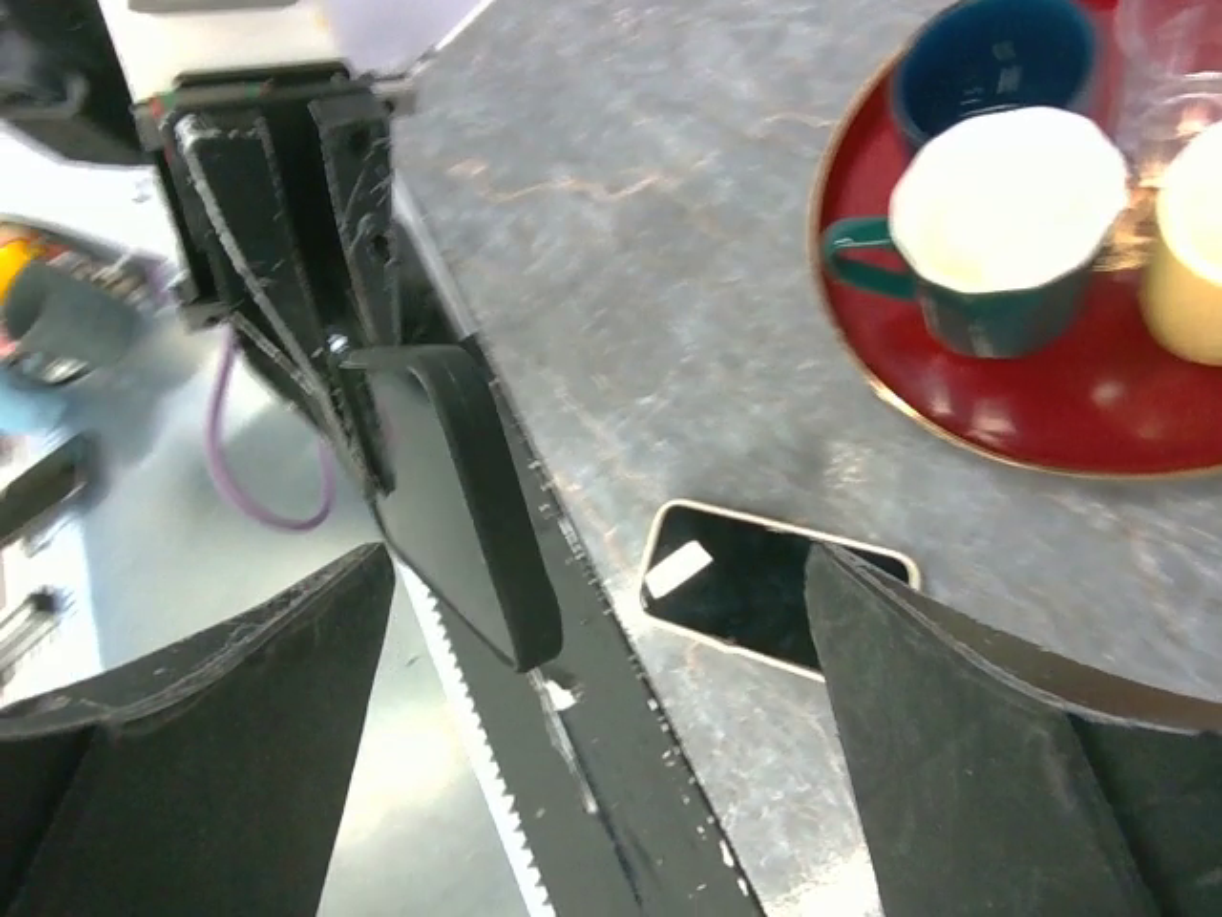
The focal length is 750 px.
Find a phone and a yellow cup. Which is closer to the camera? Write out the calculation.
Phone: pixel (722, 574), depth ≈ 42.5 cm
Yellow cup: pixel (1180, 285), depth ≈ 29.4 cm
Comparison: 29.4 < 42.5
Answer: yellow cup
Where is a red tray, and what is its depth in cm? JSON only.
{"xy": [1100, 405], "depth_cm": 36.9}
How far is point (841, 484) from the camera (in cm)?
42.0
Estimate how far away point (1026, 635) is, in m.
0.36
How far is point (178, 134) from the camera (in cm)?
20.4
